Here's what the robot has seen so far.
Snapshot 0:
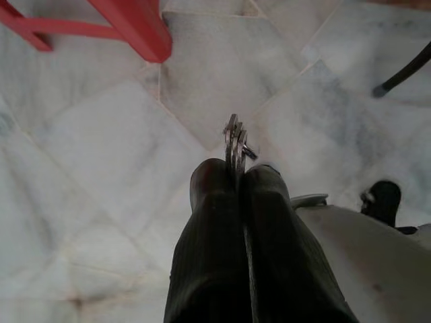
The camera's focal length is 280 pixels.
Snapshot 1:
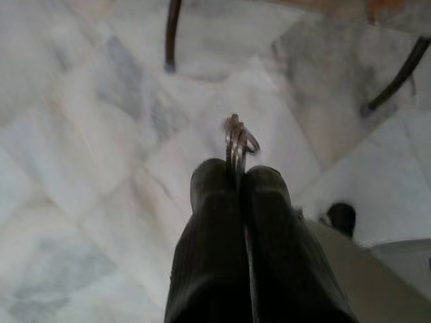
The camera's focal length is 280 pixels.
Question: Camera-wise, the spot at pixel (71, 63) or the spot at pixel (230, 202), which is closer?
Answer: the spot at pixel (230, 202)

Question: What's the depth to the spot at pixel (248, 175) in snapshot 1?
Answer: Roughly 87 millimetres from the viewpoint.

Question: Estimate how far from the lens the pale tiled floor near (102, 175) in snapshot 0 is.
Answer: Somewhere near 673 millimetres.

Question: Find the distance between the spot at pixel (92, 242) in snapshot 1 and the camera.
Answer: I'd estimate 626 millimetres.

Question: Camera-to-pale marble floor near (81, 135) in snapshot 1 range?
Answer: Around 623 millimetres.

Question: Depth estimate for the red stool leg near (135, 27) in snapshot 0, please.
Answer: I'd say 484 millimetres.

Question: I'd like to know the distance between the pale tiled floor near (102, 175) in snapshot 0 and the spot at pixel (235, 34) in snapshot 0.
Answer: The distance is about 467 millimetres.

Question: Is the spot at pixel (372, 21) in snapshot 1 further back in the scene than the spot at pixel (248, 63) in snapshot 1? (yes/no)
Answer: no

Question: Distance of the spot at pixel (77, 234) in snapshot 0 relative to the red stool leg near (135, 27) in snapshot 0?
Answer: Looks like 515 millimetres.

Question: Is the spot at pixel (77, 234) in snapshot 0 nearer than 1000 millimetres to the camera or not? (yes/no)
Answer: yes

